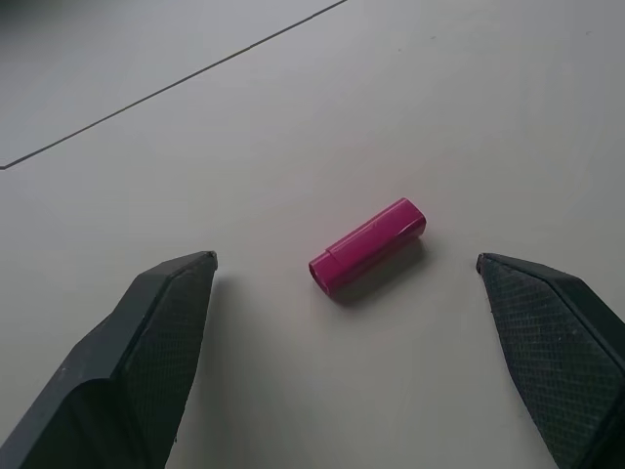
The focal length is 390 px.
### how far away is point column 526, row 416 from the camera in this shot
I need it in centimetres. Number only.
9

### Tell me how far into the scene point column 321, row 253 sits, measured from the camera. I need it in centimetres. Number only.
11

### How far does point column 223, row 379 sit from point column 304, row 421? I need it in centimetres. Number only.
2

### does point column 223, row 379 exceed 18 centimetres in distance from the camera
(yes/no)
No.

